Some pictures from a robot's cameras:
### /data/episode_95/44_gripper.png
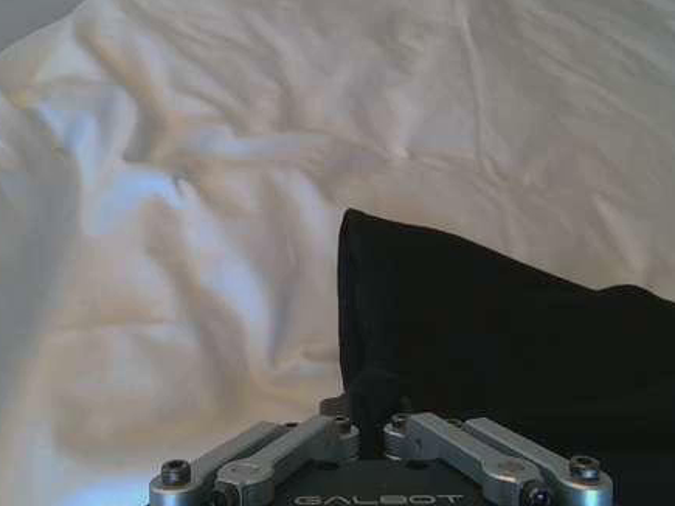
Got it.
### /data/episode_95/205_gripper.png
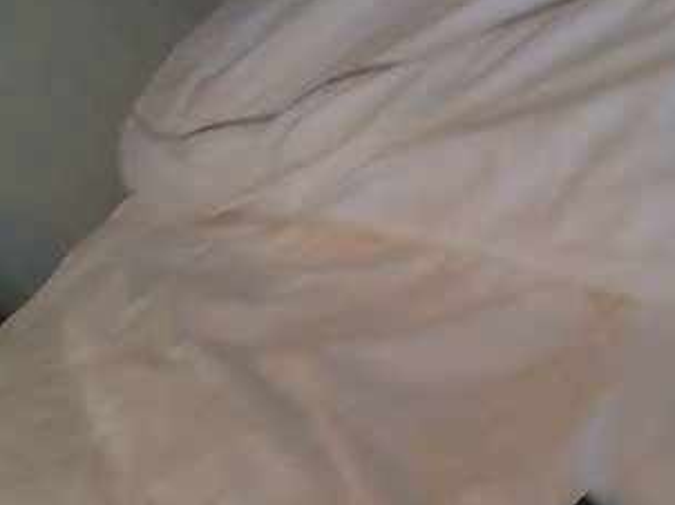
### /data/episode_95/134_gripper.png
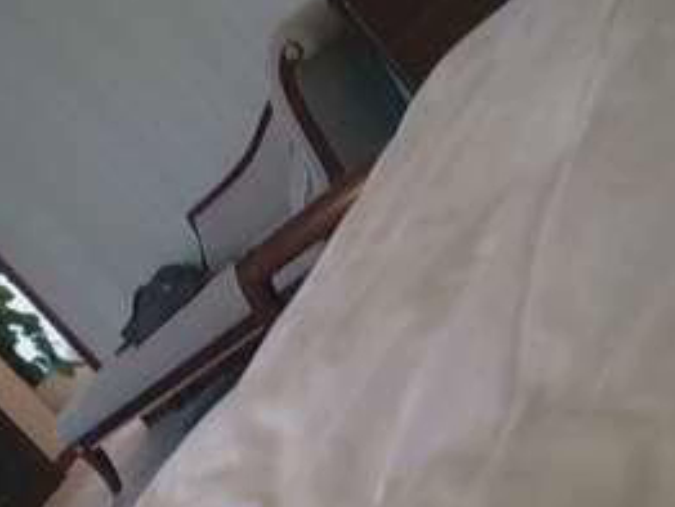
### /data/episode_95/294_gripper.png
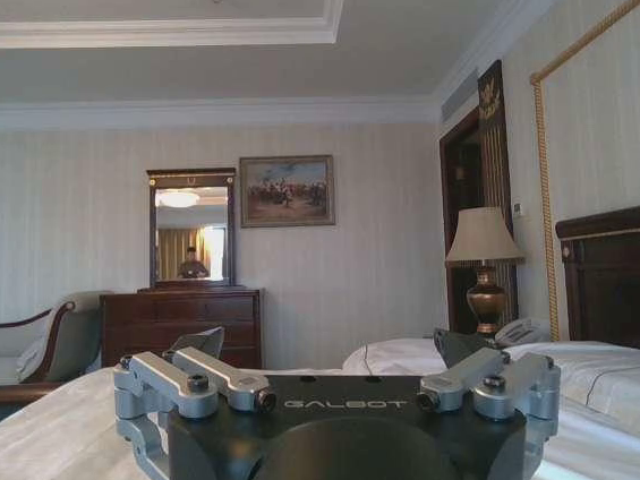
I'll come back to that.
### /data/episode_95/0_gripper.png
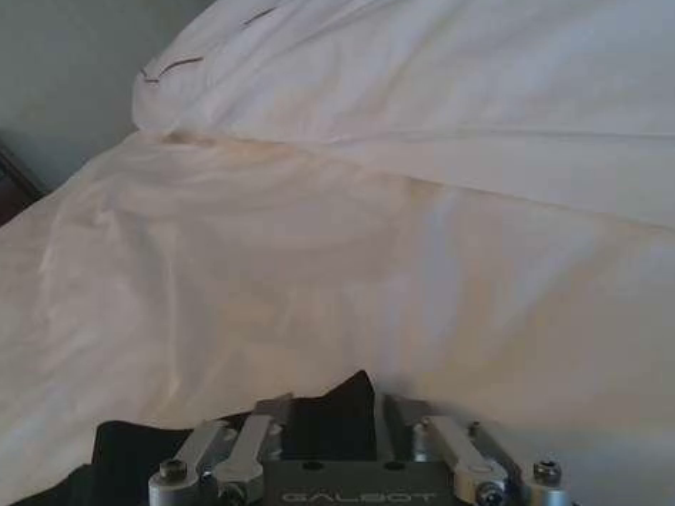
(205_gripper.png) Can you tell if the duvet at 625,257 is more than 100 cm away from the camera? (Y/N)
N.

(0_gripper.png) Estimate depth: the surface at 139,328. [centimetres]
The surface at 139,328 sits about 38.0 cm away.

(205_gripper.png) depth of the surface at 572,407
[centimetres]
41.5 cm.

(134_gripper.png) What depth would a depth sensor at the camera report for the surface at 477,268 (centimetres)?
Somewhere near 56.4 cm.

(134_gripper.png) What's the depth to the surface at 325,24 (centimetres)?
The camera is 307.5 cm from the surface at 325,24.

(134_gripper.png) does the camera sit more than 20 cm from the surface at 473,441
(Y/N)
Y.

